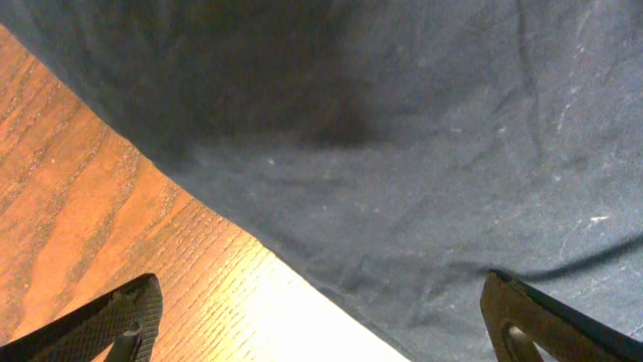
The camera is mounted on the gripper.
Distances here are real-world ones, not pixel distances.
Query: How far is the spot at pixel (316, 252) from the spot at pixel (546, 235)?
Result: 131 millimeters
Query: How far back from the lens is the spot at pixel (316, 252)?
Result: 177 millimeters
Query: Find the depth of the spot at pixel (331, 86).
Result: 161 millimeters
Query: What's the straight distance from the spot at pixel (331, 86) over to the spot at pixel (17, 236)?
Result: 176 millimeters
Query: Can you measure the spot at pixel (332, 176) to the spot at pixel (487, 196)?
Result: 87 millimeters
